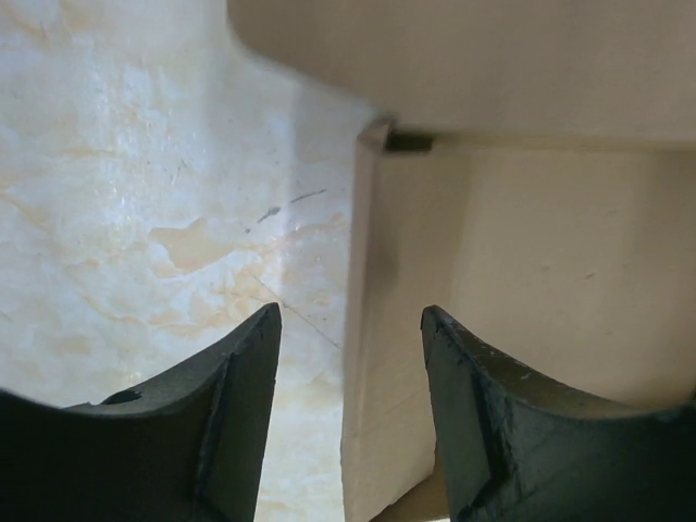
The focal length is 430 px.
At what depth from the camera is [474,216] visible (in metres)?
0.230

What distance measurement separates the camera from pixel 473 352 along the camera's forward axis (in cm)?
10.0

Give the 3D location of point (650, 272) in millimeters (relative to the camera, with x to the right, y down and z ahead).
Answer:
(181, 6, 255)

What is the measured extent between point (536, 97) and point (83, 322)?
26.5cm

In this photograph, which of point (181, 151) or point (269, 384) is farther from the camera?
point (181, 151)

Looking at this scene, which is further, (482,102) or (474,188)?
(474,188)

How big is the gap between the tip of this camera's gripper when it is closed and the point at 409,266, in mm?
82

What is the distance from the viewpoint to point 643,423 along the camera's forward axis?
41 millimetres

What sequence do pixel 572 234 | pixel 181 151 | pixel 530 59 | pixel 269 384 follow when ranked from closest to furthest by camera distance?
pixel 269 384 < pixel 530 59 < pixel 181 151 < pixel 572 234

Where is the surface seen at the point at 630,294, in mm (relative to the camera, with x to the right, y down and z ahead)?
(171, 20, 260)

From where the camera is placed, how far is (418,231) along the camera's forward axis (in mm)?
220

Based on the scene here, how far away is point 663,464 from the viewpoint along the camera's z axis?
0.129 feet

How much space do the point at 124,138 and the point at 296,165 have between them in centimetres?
8.1

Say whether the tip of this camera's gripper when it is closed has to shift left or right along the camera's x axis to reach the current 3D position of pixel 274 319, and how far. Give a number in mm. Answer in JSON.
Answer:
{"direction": "left", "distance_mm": 27}

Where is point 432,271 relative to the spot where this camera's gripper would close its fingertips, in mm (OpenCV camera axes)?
(42, -14, 84)

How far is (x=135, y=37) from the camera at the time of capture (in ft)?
0.593

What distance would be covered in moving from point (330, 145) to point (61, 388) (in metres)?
0.222

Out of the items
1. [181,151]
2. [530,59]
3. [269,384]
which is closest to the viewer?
[269,384]

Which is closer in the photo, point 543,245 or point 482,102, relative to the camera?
point 482,102

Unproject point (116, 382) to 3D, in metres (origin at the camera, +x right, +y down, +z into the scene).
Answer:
(-0.146, 0.075, 0.260)

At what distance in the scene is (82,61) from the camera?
18.3 cm

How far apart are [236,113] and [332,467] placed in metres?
0.253

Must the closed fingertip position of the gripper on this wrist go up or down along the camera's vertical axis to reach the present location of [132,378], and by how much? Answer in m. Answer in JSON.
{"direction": "down", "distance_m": 0.053}

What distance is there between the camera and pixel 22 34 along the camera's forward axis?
0.579 ft

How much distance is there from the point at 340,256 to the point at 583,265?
14.3 centimetres

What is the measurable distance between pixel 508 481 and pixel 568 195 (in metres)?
0.198

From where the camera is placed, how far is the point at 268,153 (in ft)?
0.683
